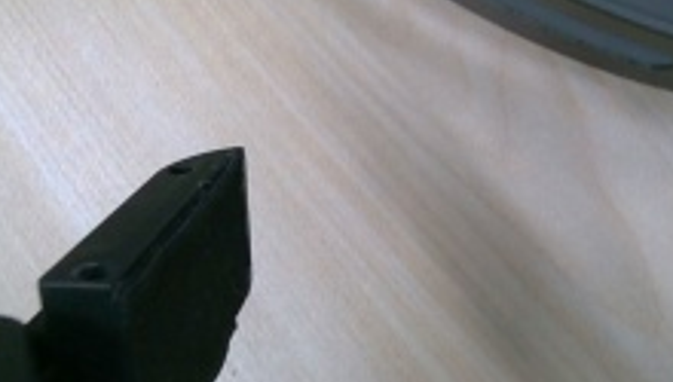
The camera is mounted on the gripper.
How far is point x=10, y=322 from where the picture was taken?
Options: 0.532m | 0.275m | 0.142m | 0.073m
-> 0.073m
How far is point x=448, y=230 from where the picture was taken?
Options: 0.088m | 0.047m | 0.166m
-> 0.166m
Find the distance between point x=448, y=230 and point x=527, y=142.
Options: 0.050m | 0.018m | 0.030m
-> 0.030m
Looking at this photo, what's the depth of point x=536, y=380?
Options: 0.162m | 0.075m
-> 0.162m
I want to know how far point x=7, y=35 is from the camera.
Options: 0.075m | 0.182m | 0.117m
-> 0.182m
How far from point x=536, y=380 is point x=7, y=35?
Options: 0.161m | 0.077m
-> 0.161m
